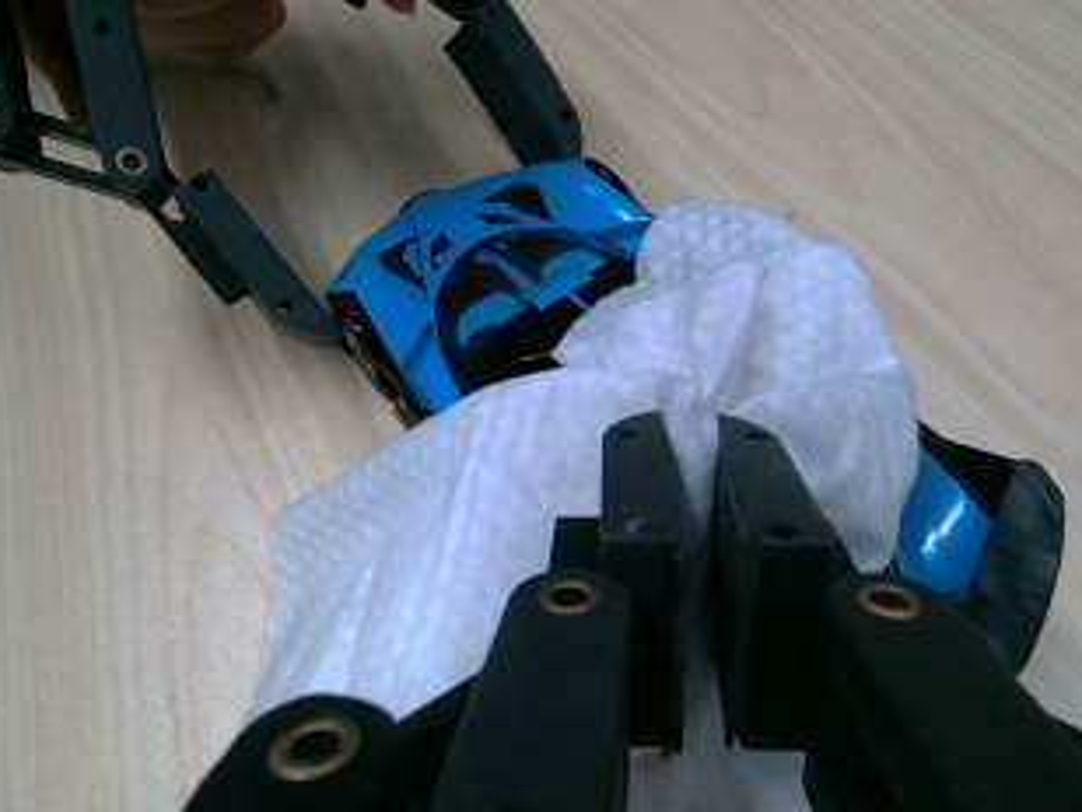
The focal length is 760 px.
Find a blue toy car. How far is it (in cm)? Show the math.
Pixel: (463, 288)
Edges: (343, 338), (647, 213)
Apparent size = √((647 - 343)² + (338 - 213)²) = 329 px
True size ≈ 6.9 cm
Distance from the camera = focal length · true size / apparent size = 760 · 6.9 / 329 = 15.9 cm
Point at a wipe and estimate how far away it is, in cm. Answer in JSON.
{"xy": [740, 334], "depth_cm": 11.4}
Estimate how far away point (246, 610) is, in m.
0.140
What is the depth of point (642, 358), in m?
0.117
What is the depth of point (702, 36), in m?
0.236
